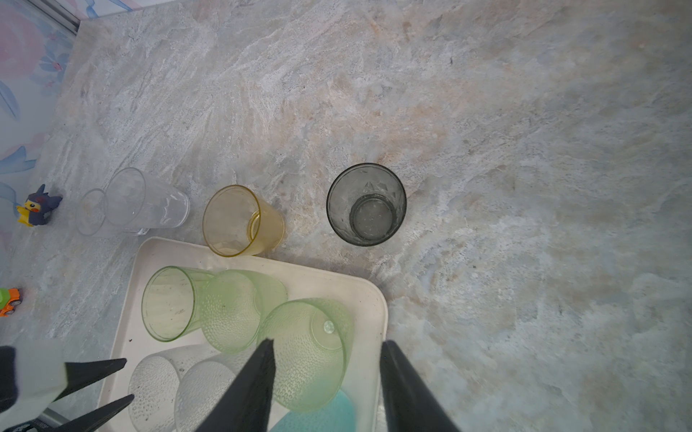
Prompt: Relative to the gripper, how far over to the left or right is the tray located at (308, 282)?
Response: 0.8 inches left

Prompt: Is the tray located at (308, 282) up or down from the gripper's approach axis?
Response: down

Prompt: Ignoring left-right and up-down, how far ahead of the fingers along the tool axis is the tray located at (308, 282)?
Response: ~6.8 inches

